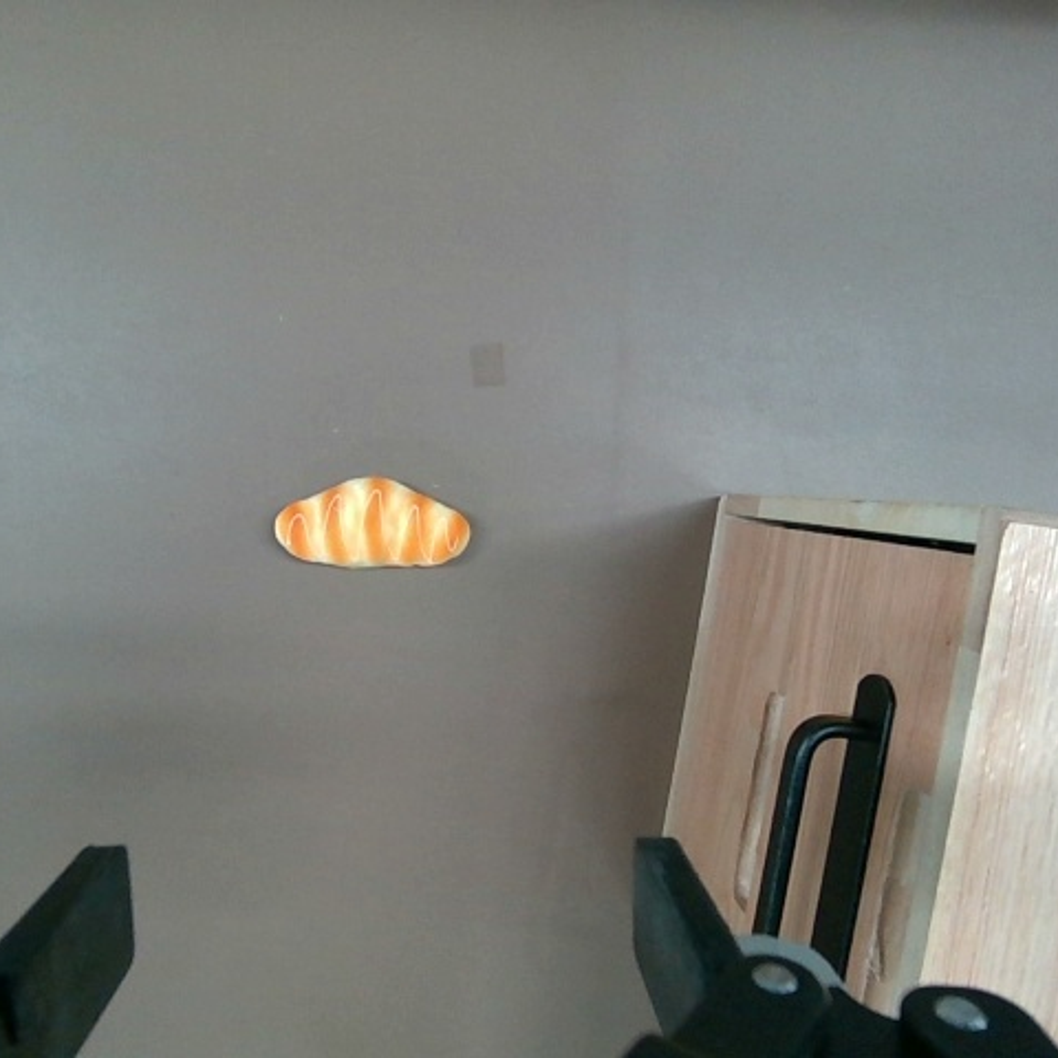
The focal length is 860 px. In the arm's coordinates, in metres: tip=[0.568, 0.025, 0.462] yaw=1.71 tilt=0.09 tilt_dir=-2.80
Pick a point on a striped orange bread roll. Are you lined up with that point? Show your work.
Striped orange bread roll: pixel (358, 523)
Going straight down, the gripper lands at: (432, 566)
Gap right in the picture ≈ -0.049 m
Gap up in the picture ≈ 0.032 m
Picture right, in the arm's axes = (cos(yaw), sin(yaw)) = (cos(1.71), sin(1.71)) = (-0.139, 0.990)
Picture up, in the arm's axes = (-sin(yaw), cos(yaw)) = (-0.990, -0.139)
Move = gap right * picture right + gap up * picture up = -0.049 * (-0.139, 0.990) + 0.032 * (-0.990, -0.139) = (-0.025, -0.053) m
Goal = tip + move = (0.568, 0.025) + (-0.025, -0.053) = (0.543, -0.028) m
Length of the move = sqrt((-0.025)^2 + (-0.053)^2) = 0.059 m
Lined up (within 0.02 m)? 0.059 >= 0.02, so no
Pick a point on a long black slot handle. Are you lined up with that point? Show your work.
Long black slot handle: pixel (867, 726)
Going straight down, the gripper lands at: (432, 566)
Gap right in the picture ≈ 0.190 m
Gap up in the picture ≈ -0.043 m
Picture right, in the arm's axes = (cos(yaw), sin(yaw)) = (cos(1.71), sin(1.71)) = (-0.139, 0.990)
Picture up, in the arm's axes = (-sin(yaw), cos(yaw)) = (-0.990, -0.139)
Move = gap right * picture right + gap up * picture up = 0.190 * (-0.139, 0.990) + (-0.043) * (-0.990, -0.139) = (0.016, 0.194) m
Goal = tip + move = (0.568, 0.025) + (0.016, 0.194) = (0.584, 0.219) m
Length of the move = sqrt(0.016^2 + 0.194^2) = 0.195 m
Lined up (within 0.02 m)? 0.195 >= 0.02, so no
